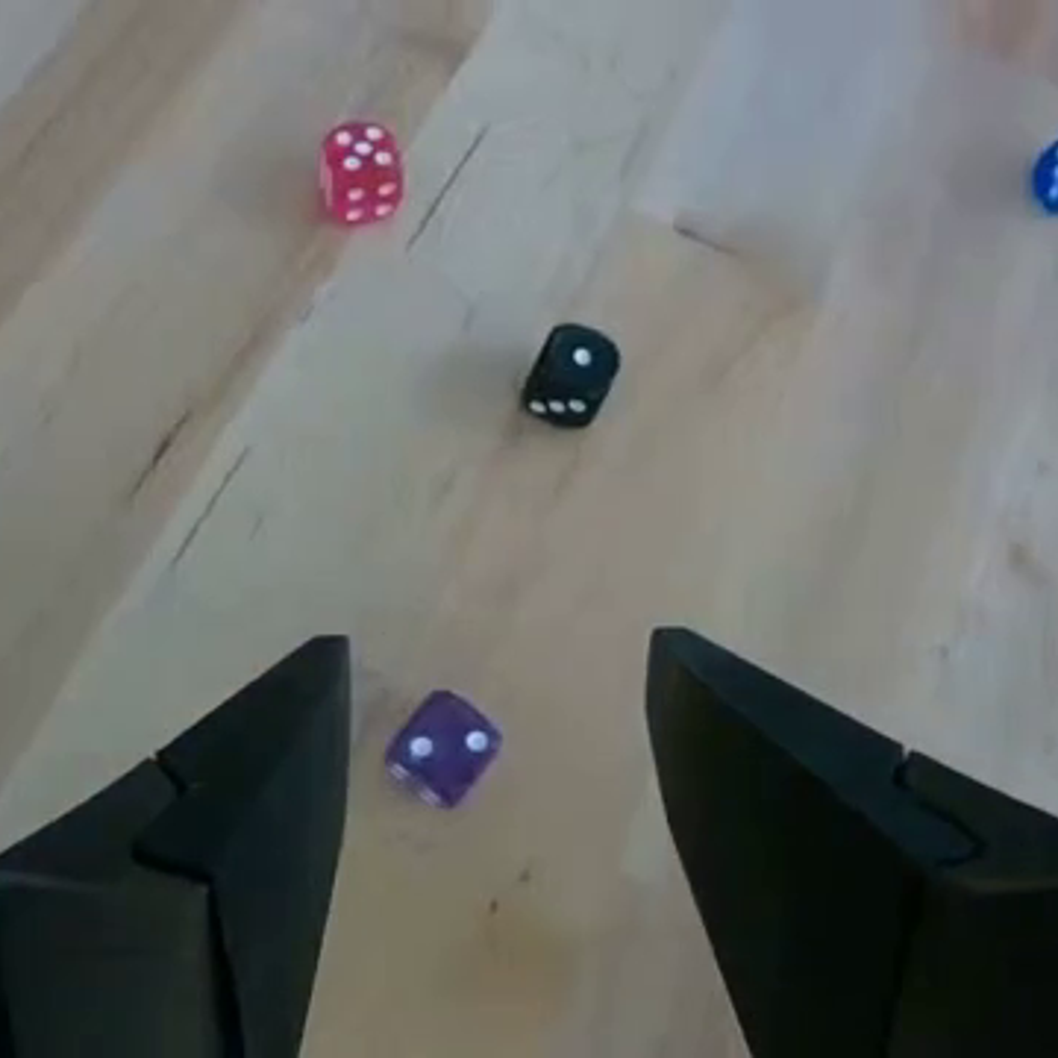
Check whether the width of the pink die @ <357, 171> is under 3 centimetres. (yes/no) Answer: Yes
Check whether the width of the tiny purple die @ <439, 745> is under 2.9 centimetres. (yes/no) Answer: Yes
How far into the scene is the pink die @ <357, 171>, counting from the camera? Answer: 17.7 centimetres
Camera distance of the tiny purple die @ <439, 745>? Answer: 14.2 centimetres
